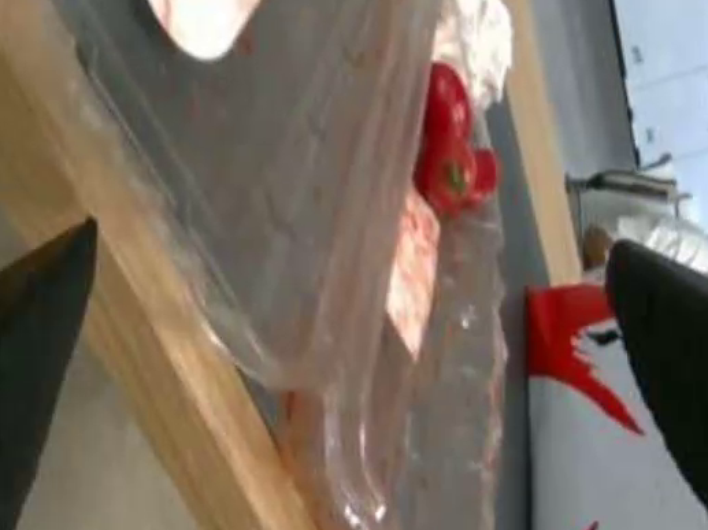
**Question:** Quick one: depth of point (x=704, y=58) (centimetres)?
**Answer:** 297.2

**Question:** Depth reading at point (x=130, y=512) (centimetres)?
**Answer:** 106.4

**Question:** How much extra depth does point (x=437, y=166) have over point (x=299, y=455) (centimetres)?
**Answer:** 9.5

